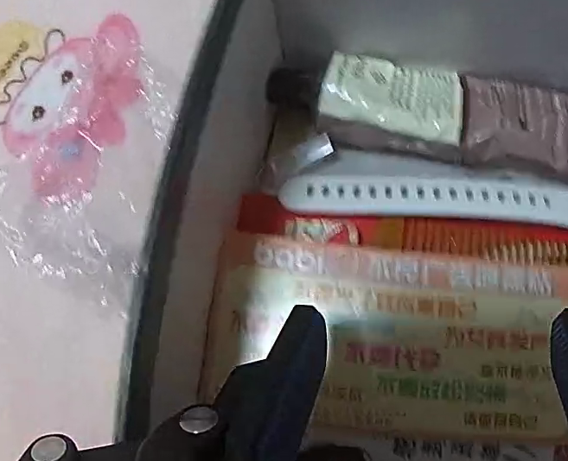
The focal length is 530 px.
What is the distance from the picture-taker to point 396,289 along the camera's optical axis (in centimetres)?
16.2

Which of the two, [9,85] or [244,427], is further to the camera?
[9,85]

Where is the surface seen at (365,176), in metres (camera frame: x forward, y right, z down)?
(0.180, 0.028, -0.018)

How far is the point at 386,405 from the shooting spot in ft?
0.51

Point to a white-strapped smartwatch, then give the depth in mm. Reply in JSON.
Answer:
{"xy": [524, 205], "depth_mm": 164}

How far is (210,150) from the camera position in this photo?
14.7cm

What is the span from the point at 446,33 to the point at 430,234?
7.4 centimetres

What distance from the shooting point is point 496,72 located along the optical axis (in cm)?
18.8

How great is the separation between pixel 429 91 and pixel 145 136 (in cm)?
11.9

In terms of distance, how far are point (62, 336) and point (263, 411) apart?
0.15 metres

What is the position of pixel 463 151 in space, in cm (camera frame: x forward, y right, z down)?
(17.6, 6.2, -2.8)

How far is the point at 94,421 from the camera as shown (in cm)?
19.6

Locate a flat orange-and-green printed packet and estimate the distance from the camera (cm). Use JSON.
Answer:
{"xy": [403, 338], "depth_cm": 15.8}

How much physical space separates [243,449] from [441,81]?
15.0 centimetres

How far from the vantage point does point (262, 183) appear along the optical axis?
0.19 meters

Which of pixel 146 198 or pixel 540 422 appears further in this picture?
pixel 146 198

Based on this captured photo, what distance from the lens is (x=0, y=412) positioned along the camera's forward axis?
0.656 ft

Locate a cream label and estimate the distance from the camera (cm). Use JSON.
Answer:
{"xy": [393, 104], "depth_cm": 18.2}

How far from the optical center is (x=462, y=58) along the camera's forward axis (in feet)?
0.61

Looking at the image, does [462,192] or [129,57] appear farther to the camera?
[129,57]
